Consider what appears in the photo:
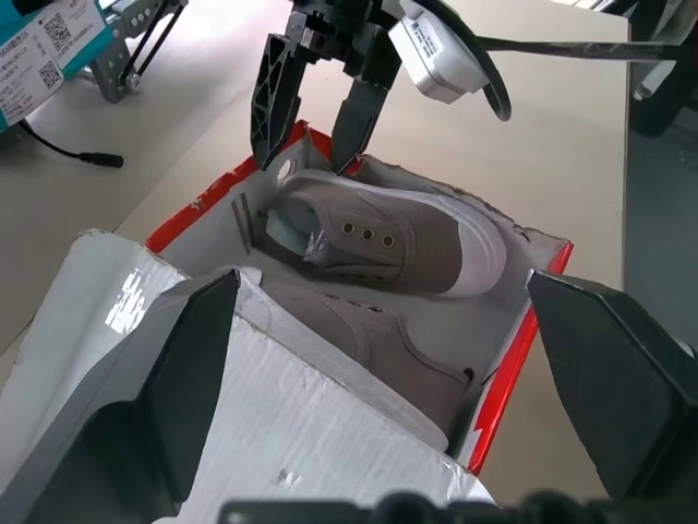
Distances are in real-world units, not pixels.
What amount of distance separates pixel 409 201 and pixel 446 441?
0.153m

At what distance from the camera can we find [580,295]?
8.4 cm

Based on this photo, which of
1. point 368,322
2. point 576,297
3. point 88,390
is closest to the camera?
point 88,390

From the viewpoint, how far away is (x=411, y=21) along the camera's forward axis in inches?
7.79

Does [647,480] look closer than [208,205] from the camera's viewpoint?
Yes

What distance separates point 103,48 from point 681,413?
0.419 meters

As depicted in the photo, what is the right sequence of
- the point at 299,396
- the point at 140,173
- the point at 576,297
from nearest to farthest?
the point at 576,297
the point at 299,396
the point at 140,173

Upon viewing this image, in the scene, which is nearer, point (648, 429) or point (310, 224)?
point (648, 429)

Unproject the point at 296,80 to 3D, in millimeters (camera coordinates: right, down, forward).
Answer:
(-32, -107, 253)

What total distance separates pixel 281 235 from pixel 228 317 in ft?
0.708

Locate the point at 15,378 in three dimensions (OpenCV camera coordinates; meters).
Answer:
(-0.180, 0.062, 0.228)

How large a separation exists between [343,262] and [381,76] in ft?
0.381

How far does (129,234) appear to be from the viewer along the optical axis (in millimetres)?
319

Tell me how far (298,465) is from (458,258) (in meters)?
0.162

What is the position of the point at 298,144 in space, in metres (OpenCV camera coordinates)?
(-0.036, -0.081, 0.297)

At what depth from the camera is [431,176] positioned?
37.1 cm

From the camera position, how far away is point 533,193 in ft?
1.216

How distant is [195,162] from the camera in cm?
36.7

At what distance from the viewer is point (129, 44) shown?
0.406 meters

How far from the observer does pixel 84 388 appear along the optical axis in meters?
0.063

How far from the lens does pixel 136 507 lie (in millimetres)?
64

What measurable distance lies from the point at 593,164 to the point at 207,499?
1.330 feet

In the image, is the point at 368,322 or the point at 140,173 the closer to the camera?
the point at 368,322
